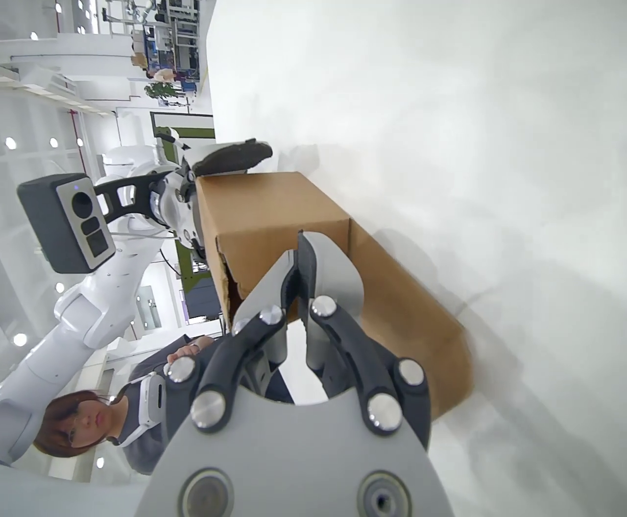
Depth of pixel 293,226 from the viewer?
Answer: 5.2 inches.
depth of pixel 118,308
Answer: 14.3 inches.
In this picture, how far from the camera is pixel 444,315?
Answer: 3.6 inches.
